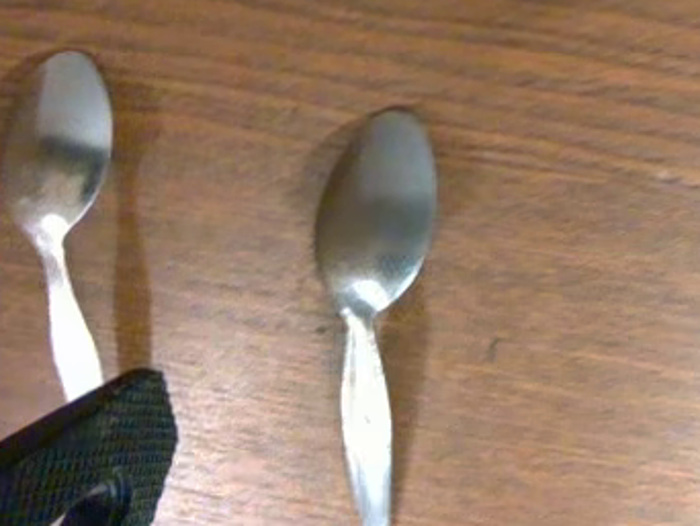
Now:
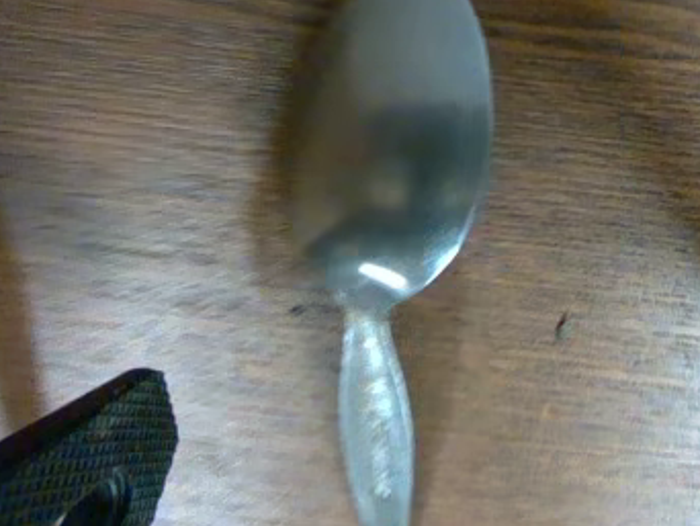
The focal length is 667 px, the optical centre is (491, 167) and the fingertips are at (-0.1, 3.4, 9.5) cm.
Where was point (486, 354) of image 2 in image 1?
[443, 367]
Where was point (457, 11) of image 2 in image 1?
[419, 141]
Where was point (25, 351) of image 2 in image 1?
[144, 354]
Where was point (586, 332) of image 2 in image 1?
[509, 352]
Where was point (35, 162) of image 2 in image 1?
[171, 227]
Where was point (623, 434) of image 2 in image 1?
[540, 435]
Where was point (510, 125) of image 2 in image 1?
[453, 209]
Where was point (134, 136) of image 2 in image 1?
[229, 212]
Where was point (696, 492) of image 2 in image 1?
[601, 487]
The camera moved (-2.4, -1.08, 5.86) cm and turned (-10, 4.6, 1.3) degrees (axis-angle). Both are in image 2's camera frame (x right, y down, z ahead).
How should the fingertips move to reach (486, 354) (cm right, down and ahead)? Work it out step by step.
In image 1: (443, 367)
Lens distortion: small
With the camera's turn undone = (443, 367) rotated by (10, -4.6, -1.3) degrees = (394, 248)
Parallax in y = 248 - 354 = -106 px
Pixels from centre = 248 - 167 = 81 px
Depth = (focal length * move down - pixels from centre * move ahead) / parallax = (667 * (-1.08) - 81 * 5.86) / (-106) = (-720.36 - 474.66) / (-106) = -1195.02 / (-106) = 11.3 cm
Right of the camera = (x - centre x) * depth / focal length = (486 - 491) * 11.3 / 667 = -0.1 cm
Down from the camera = (y - centre y) * depth / focal length = (354 - 167) * 11.3 / 667 = 3.2 cm
Offset = (right, down, depth) - fingertips = (-0.1, 3.2, 11.3) - (-0.1, 3.4, 9.5) = (0.0, -0.2, 1.8) cm
Would closing now pinch that exact spot? no
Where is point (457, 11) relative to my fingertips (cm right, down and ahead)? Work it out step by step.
In image 1: (419, 141)
Lens distortion: small
With the camera's turn undone = (419, 141) rotated by (10, -4.6, -1.3) degrees = (360, 24)
Parallax in x = 360 - 457 = -97 px
Pixels from centre = 360 - 491 = -131 px
Depth = (focal length * move right - pixels from centre * move ahead) / parallax = (667 * (-2.4) - (-131) * 5.86) / (-97) = (-1600.8 - (-767.66)) / (-97) = -833.14 / (-97) = 8.6 cm
Right of the camera = (x - centre x) * depth / focal length = (457 - 491) * 8.6 / 667 = -0.4 cm
Down from the camera = (y - centre y) * depth / focal length = (11 - 167) * 8.6 / 667 = -2.0 cm
Offset = (right, down, depth) - fingertips = (-0.4, -2.0, 8.6) - (-0.1, 3.4, 9.5) = (-0.3, -5.4, -0.9) cm
Would closing now pinch that exact spot? no
